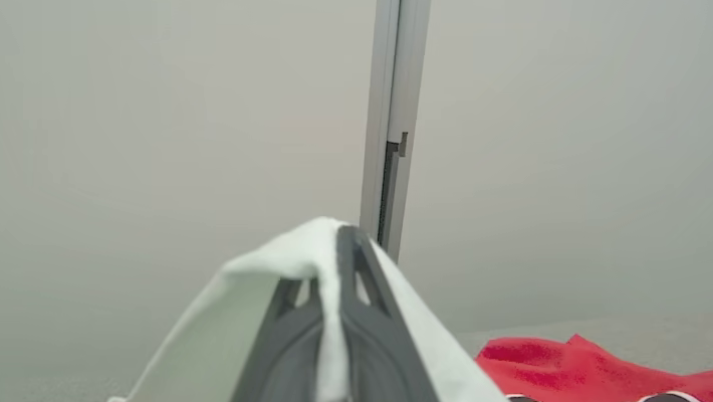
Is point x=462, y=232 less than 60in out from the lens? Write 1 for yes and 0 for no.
1

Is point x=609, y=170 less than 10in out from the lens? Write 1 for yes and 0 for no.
0

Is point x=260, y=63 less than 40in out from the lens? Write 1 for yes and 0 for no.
1

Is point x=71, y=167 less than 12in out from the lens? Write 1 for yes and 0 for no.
0

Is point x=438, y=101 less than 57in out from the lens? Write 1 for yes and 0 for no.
1

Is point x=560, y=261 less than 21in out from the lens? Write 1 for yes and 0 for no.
0

